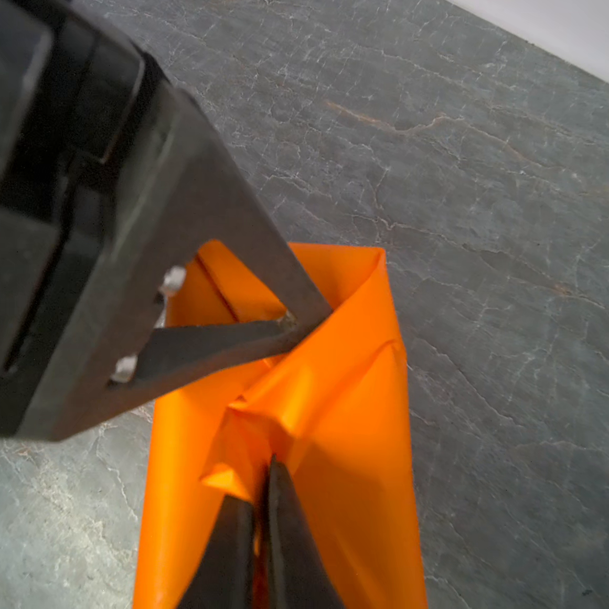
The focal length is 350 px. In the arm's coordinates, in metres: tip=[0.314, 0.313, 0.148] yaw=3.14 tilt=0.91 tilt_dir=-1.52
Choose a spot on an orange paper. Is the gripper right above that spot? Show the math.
Orange paper: at (317, 406)
Spot straight below the gripper: (269, 469)
Gap right in the image ≈ 0.018 m
Gap up in the image ≈ 0.018 m
Image right, in the arm's axes = (cos(yaw), sin(yaw)) = (cos(3.14), sin(3.14)) = (-1.000, 0.002)
Image up, in the arm's axes = (-sin(yaw), cos(yaw)) = (-0.002, -1.000)
Move = gap right × image right + gap up × image up = 0.018 × (-1.000, 0.002) + 0.018 × (-0.002, -1.000) = (-0.018, -0.018) m
New position = tip + move = (0.314, 0.313) + (-0.018, -0.018) = (0.296, 0.295) m
Length of the move = √((-0.018)² + (-0.018)²) = 0.025 m
Lined up (within 0.02 m)? 0.025 ≥ 0.02, so no
